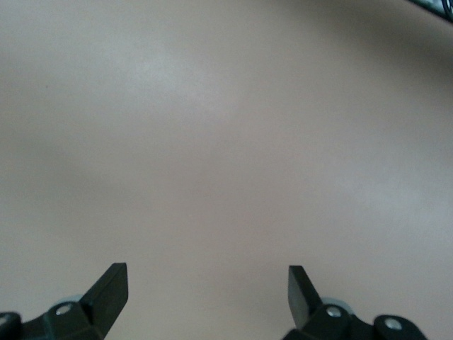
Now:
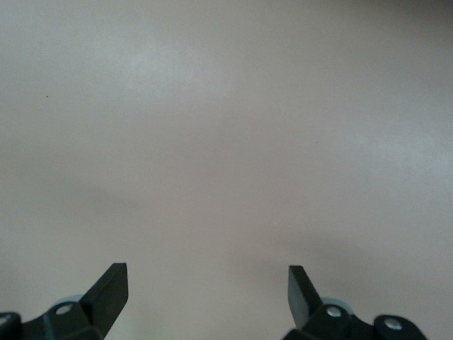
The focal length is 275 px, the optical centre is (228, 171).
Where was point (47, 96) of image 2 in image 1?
[46, 86]
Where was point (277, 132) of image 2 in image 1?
[268, 162]
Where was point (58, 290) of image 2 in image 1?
[15, 285]
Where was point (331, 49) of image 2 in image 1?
[333, 92]
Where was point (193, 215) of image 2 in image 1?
[171, 231]
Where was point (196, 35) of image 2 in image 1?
[205, 54]
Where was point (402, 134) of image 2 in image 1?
[389, 185]
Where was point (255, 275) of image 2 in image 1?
[222, 303]
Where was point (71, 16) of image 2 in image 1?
[87, 14]
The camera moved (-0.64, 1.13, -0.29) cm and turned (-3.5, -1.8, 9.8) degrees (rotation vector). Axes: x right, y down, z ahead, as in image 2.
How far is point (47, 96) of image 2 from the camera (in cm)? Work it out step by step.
Match in image 1: (46, 86)
Lens distortion: small
With the camera's turn undone = (46, 86) rotated by (3.5, 1.8, -9.8) degrees = (42, 101)
Disparity in x = 42 - 47 = -5 px, too small to triangulate
Depth by eye ≈ 53.4 cm
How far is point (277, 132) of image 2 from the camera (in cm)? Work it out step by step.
Match in image 1: (268, 162)
Lens distortion: small
With the camera's turn undone = (268, 162) rotated by (3.5, 1.8, -9.8) degrees = (273, 138)
Disparity in y = 138 - 132 = 6 px, too small to triangulate
Depth by eye ≈ 50.8 cm
